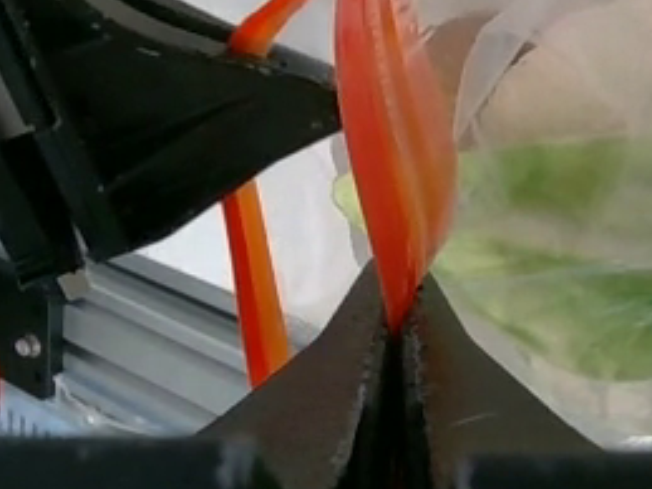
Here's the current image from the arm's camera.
The camera sees pixel (222, 28) at a depth of 28.4 cm.
The z-distance from the camera to pixel (210, 270) is 50.4 cm.
Measured point to point, pixel (94, 36) and pixel (570, 119) are 13.4 cm apart.
Pixel (570, 119) is at a depth of 28.4 cm.
In the real scene, pixel (222, 28) and pixel (630, 273) are separated by 13.3 cm, point to point.
Pixel (245, 102) has a depth from the camera of 28.3 cm.
